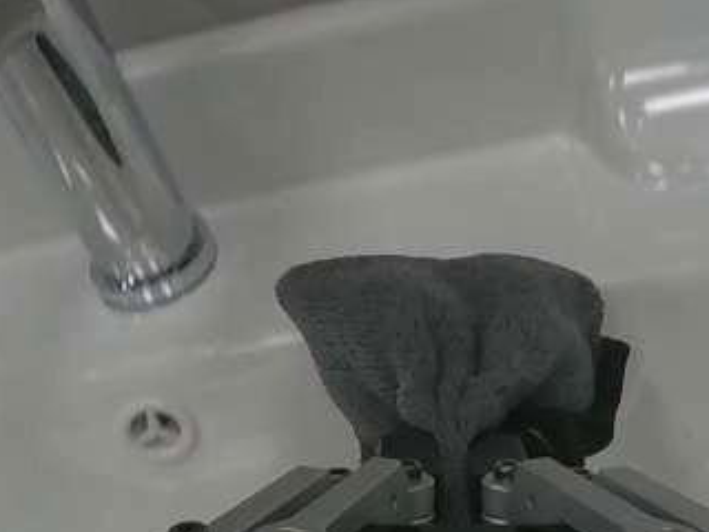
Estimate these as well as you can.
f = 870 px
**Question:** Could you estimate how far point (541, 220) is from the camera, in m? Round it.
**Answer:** 0.32 meters

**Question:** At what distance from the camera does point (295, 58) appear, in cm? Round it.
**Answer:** 34 centimeters

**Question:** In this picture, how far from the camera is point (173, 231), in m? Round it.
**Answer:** 0.32 meters

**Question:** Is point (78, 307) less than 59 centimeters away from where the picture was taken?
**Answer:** Yes

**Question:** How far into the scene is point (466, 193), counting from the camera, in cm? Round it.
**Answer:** 34 centimeters

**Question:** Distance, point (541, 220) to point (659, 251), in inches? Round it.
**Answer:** 2 inches

